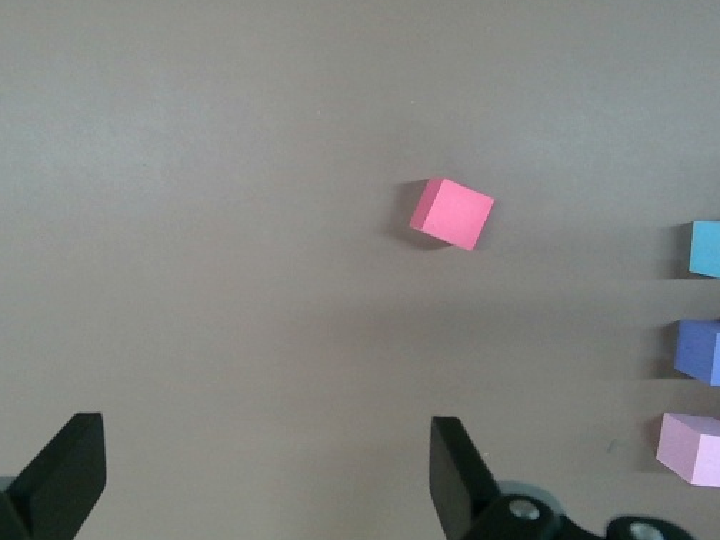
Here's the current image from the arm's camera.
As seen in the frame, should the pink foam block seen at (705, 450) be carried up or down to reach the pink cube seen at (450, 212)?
up
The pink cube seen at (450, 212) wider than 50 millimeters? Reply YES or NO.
YES
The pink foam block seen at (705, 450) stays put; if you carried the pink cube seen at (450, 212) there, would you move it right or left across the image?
right
